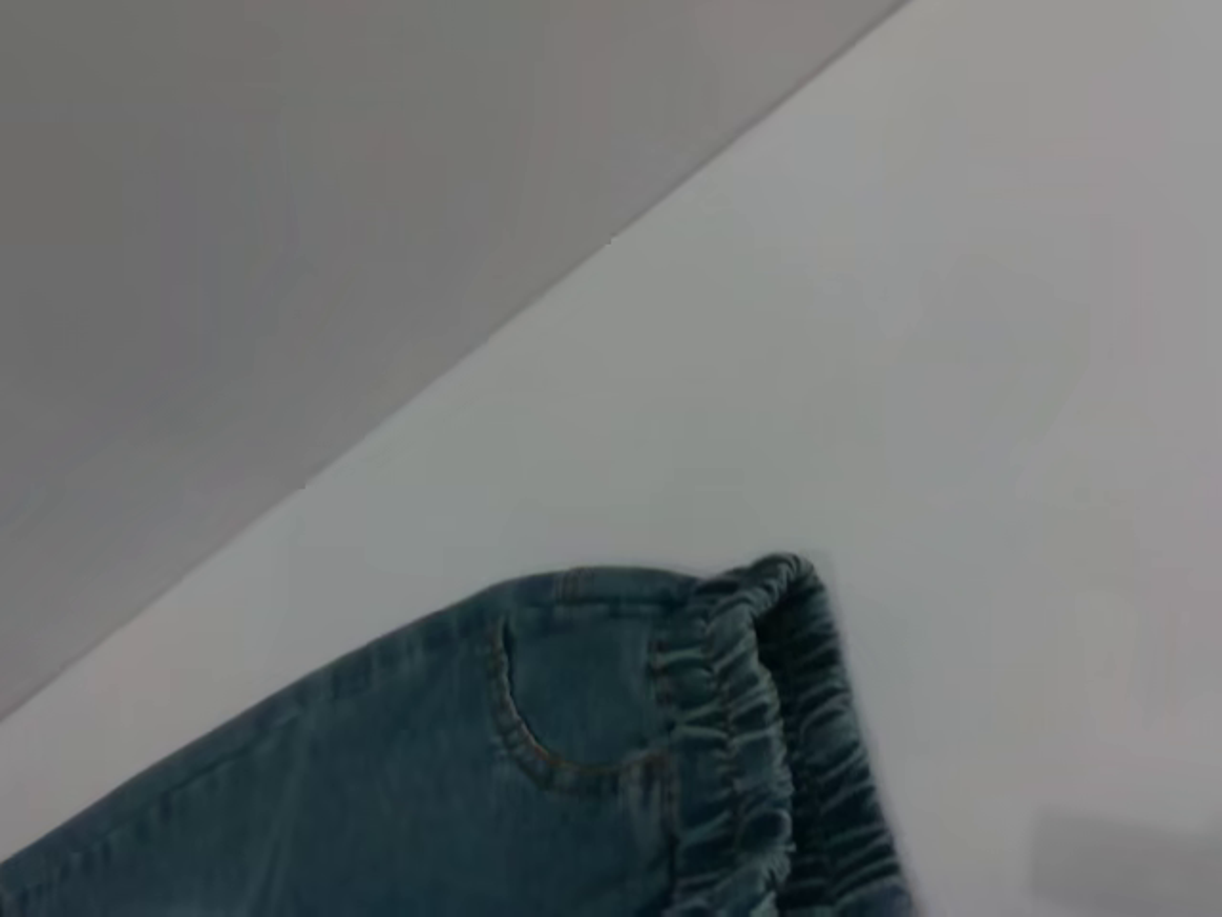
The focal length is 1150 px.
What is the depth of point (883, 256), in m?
0.408
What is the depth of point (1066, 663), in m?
0.311
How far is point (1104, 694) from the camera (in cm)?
30.2
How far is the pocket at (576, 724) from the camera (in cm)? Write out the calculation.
Real span ≈ 6.0 cm
Endpoints: (574, 622), (578, 792)
Span in pixels = √((578 − 574)² + (792 − 622)²) = 170 px
Depth = focal length × real span ÷ span in pixels = 1150 × 6.0 ÷ 170 = 40.6 cm
